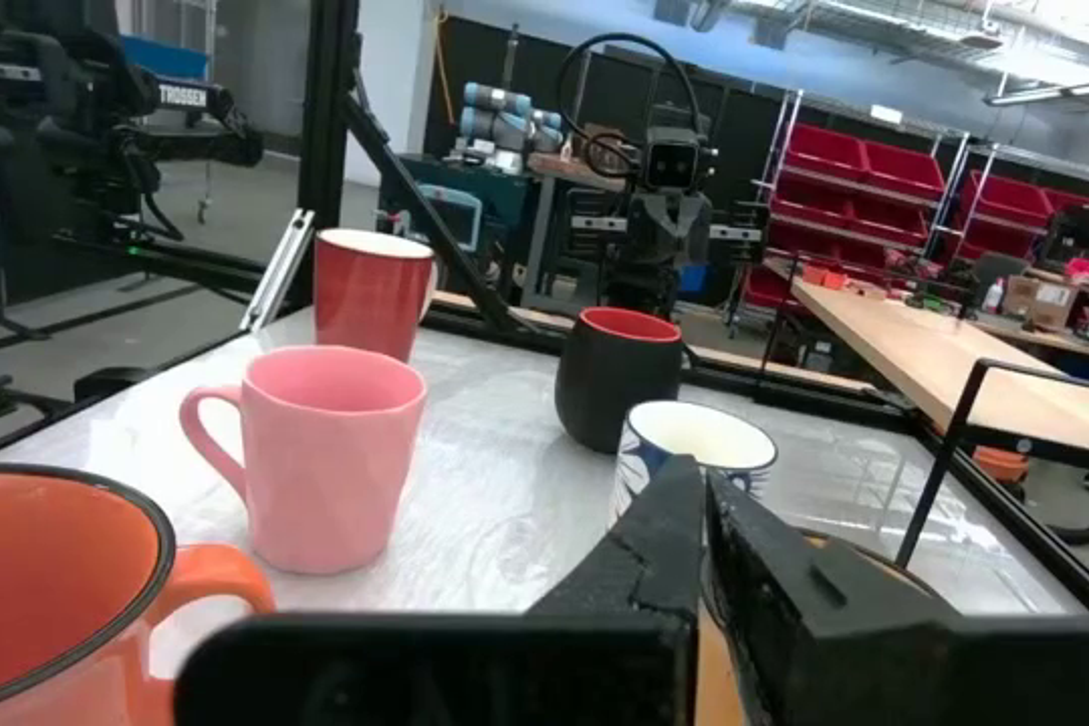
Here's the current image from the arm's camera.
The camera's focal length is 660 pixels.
[request] Tell me the distance between the orange mug at [89, 573] and the pink mug at [331, 527].
[reply] 12.0 cm
[request] Is the pink mug at [331, 527]'s width under 6 cm? Return a boolean.
[reply] false
